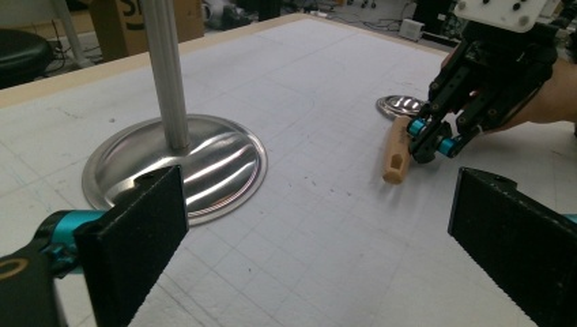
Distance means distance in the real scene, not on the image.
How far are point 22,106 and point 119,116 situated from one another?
99 millimetres

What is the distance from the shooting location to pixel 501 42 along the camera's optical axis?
237 mm

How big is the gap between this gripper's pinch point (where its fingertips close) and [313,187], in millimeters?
140

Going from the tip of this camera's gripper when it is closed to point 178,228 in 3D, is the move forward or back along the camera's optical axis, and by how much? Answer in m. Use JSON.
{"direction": "back", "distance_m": 0.029}

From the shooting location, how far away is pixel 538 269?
6.5cm

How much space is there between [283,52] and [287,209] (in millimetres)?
340

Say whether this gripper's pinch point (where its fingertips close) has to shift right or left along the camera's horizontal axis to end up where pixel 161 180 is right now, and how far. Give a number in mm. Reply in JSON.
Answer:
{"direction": "left", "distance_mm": 43}

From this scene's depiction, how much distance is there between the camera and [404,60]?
1.704ft

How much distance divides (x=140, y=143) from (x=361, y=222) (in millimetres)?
198

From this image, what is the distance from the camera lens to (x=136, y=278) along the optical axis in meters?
0.07

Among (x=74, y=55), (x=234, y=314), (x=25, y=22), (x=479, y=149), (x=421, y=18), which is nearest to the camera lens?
(x=234, y=314)

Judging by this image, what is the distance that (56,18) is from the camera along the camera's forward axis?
5.041ft

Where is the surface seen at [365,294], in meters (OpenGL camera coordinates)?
(0.048, -0.082, -0.184)

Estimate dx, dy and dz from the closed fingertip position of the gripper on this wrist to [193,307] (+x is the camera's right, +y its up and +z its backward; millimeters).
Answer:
(-64, -75, -55)

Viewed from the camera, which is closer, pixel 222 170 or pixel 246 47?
pixel 222 170

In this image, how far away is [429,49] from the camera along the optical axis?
1.938ft

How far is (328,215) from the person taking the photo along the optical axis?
9.04 inches

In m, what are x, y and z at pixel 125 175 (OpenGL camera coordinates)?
(-0.126, -0.009, -0.228)

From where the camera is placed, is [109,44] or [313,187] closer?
[313,187]

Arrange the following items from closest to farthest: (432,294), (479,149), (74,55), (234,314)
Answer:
1. (234,314)
2. (432,294)
3. (479,149)
4. (74,55)

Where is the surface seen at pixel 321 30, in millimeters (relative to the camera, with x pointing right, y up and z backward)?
(68, 274, -608)

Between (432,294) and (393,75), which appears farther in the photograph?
(393,75)

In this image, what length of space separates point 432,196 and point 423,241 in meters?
0.05

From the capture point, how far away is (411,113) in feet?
1.17

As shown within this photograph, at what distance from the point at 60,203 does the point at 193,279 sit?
0.396ft

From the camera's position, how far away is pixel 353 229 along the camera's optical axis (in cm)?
22.2
